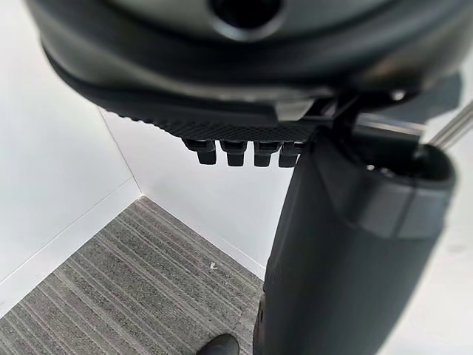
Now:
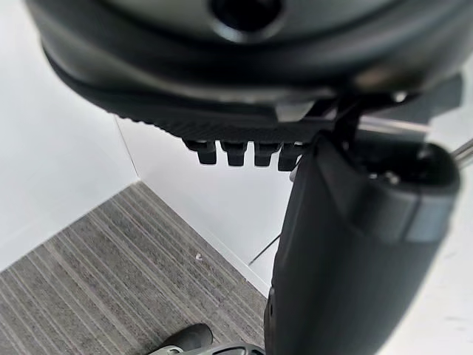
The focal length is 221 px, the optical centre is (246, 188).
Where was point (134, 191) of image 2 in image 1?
[138, 207]
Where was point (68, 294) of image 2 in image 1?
[84, 322]
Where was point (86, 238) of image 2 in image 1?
[96, 261]
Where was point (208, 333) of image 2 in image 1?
[234, 345]
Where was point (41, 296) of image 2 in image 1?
[57, 327]
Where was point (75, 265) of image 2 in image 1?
[88, 290]
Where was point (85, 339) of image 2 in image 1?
out of view
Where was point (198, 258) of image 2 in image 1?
[213, 267]
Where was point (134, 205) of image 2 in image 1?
[141, 222]
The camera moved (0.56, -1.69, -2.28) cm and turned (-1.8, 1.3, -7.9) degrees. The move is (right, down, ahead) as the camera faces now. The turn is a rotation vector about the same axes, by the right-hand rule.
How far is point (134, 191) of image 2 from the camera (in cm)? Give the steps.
Match in image 1: (138, 207)
Lens distortion: small
Corrected for the turn = (138, 207) rotated by (1.8, -1.3, 7.9) degrees = (131, 185)
Parallax in y = 185 − 191 = -6 px, too small to triangulate
Estimated depth ≈ 67.5 cm
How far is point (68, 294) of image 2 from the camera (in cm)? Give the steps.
Match in image 1: (84, 322)
Lens distortion: small
Corrected for the turn = (84, 322) rotated by (1.8, -1.3, 7.9) degrees = (62, 291)
Parallax in x = 62 − 68 = -6 px, too small to triangulate
Estimated depth ≈ 52.4 cm
